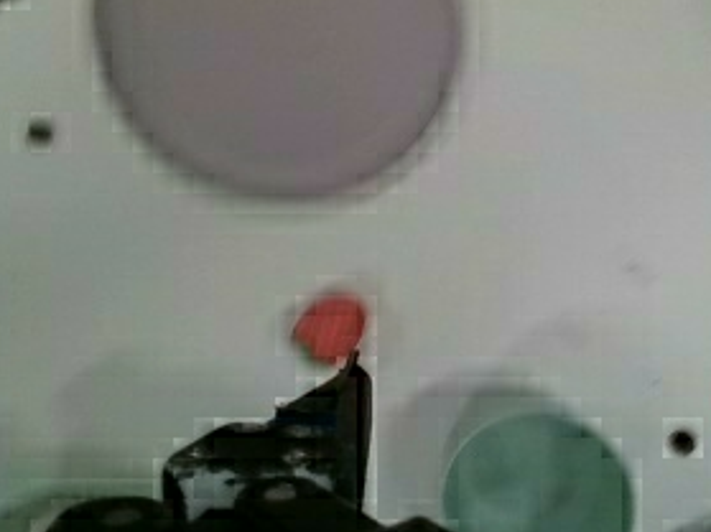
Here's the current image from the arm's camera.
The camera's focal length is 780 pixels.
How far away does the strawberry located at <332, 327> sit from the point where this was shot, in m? 0.534
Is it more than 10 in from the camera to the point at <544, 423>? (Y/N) Y
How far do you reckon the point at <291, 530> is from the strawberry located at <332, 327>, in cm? 43.9
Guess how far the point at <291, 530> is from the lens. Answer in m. 0.095
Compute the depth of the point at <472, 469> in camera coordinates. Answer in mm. 534
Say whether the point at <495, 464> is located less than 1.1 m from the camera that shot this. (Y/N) Y
